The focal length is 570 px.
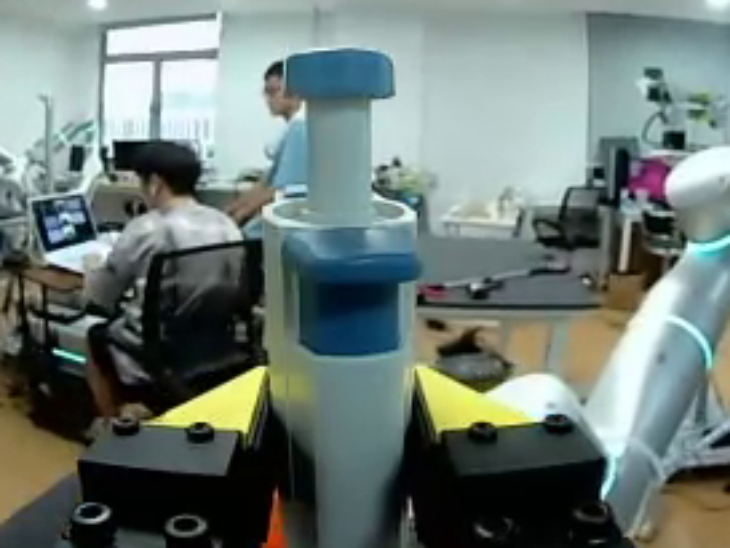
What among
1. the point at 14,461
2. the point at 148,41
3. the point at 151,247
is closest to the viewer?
the point at 151,247

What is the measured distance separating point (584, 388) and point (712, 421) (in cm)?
86.8

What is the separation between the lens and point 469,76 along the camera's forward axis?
4970 millimetres

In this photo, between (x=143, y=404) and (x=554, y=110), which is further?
(x=554, y=110)

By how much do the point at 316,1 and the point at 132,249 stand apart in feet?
13.204

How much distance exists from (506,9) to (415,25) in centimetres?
88.9

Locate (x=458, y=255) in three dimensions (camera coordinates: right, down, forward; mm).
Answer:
(399, -74, 2412)

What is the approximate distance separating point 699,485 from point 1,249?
203.95 inches

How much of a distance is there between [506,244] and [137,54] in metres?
4.533

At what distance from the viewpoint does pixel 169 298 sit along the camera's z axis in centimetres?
159.1

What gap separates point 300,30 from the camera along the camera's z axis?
5098mm

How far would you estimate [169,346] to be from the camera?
161.2 centimetres

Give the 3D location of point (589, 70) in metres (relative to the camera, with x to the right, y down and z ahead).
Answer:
(2.161, -1.836, 4.832)

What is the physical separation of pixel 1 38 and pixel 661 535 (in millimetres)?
6184

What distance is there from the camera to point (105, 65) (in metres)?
5.360

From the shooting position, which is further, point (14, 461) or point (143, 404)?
point (14, 461)

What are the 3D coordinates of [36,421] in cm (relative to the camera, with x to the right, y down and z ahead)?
(-140.5, 71.2, 214.1)

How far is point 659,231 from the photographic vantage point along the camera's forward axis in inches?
154.22

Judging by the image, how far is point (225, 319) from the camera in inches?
70.40

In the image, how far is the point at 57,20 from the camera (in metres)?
4.915

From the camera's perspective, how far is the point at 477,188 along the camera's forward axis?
5.173m

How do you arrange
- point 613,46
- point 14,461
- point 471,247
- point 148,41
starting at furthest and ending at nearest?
point 148,41
point 613,46
point 471,247
point 14,461

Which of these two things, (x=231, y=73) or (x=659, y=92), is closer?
(x=659, y=92)
